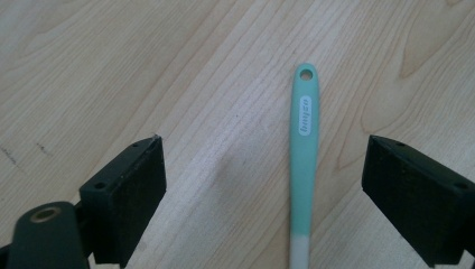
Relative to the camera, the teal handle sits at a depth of 0.15 m.
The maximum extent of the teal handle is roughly 0.10 m.
